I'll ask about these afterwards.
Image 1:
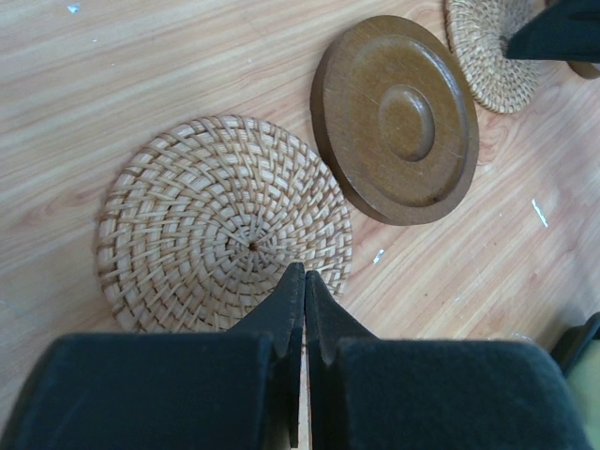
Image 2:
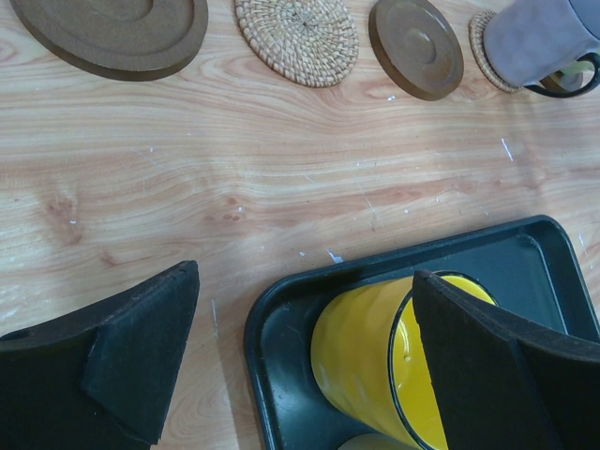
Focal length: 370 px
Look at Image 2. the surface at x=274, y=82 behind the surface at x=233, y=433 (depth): 6.4 centimeters
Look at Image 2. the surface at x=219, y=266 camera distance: 22.1 centimeters
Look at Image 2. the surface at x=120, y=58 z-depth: 21.2 centimeters
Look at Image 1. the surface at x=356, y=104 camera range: 17.6 centimeters
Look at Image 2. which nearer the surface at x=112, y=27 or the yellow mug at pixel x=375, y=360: The yellow mug at pixel x=375, y=360
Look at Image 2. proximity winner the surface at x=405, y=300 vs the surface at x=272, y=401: The surface at x=405, y=300
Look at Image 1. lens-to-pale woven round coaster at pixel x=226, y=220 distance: 14.6 centimeters
